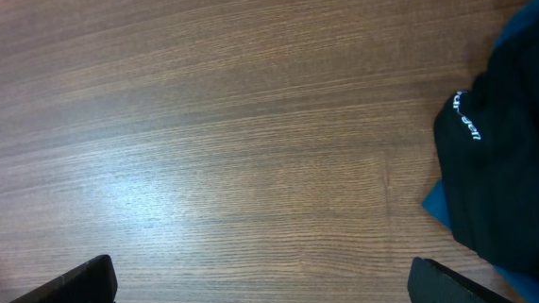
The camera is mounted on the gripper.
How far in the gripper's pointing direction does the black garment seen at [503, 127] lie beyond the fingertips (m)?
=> 0.135 m or so.
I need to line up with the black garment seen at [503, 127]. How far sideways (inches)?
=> Roughly 6.5 in to the right for the black garment seen at [503, 127].
